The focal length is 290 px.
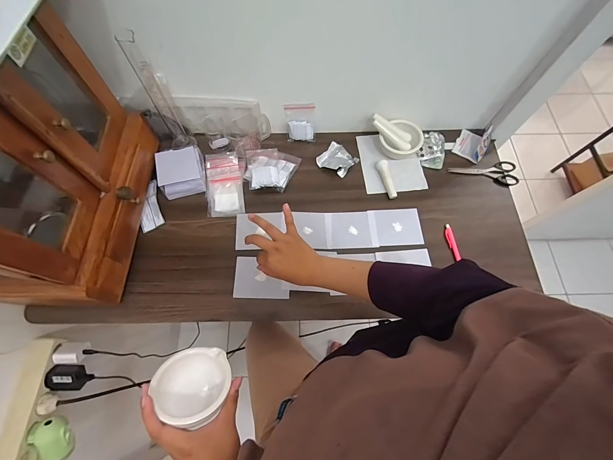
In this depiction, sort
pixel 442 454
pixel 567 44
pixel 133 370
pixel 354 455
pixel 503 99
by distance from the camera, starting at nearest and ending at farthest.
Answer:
pixel 442 454, pixel 354 455, pixel 567 44, pixel 503 99, pixel 133 370

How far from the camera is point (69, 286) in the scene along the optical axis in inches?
17.77

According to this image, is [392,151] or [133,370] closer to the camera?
[392,151]

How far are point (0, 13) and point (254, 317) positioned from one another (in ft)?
1.68

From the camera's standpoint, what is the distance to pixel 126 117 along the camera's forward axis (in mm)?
574

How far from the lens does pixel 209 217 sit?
62.8 centimetres

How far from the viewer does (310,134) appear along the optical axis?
2.253ft

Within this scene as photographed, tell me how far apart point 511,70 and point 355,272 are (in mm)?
565

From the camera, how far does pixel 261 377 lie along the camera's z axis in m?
0.58

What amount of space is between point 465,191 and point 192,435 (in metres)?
0.67

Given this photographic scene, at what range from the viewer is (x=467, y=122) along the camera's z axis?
2.383ft

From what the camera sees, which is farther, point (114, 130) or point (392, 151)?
point (392, 151)

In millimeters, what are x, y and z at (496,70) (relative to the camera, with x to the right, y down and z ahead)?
(416, -351, 627)

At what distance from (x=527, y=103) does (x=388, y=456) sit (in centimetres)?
71.4

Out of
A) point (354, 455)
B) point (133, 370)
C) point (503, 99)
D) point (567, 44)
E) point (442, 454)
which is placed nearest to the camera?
point (442, 454)

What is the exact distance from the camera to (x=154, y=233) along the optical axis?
60.7cm

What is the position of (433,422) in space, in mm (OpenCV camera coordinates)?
(77, 116, 172)

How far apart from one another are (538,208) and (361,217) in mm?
1391

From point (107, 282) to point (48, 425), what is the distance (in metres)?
0.28

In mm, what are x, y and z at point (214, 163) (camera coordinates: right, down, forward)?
(-214, -155, 667)

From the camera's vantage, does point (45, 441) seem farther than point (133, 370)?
No

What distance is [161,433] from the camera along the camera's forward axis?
1.068ft

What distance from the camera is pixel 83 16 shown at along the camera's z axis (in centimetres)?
48.6
